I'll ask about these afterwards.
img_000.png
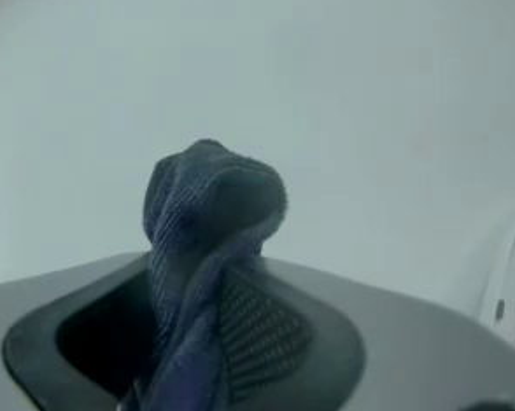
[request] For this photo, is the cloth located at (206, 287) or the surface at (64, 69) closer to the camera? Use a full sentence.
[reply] Comparing the cloth located at (206, 287) with the surface at (64, 69), the nearer to the camera is the cloth located at (206, 287).
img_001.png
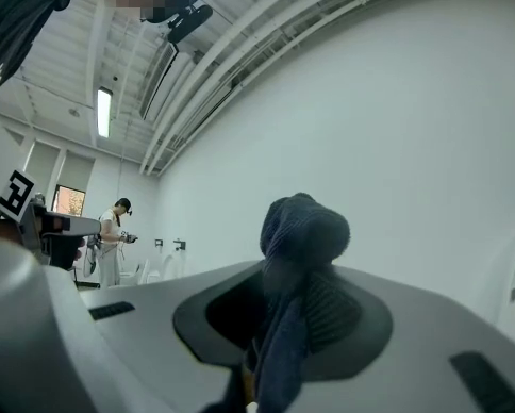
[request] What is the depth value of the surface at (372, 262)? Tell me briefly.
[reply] The surface at (372, 262) sits 19 inches from the camera.
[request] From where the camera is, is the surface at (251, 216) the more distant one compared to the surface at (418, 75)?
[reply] Yes.
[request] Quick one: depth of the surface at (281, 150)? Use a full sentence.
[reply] Judging by eye, the surface at (281, 150) is 36 inches from the camera.
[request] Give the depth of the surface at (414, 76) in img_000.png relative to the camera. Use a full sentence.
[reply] The surface at (414, 76) in img_000.png is at a depth of 20 inches.
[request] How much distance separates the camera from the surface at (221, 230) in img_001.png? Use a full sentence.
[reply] The surface at (221, 230) in img_001.png lies at roughly 49 inches from the camera.
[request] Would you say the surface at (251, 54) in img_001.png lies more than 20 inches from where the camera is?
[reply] Yes.
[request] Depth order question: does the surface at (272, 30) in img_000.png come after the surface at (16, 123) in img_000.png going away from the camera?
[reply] No.
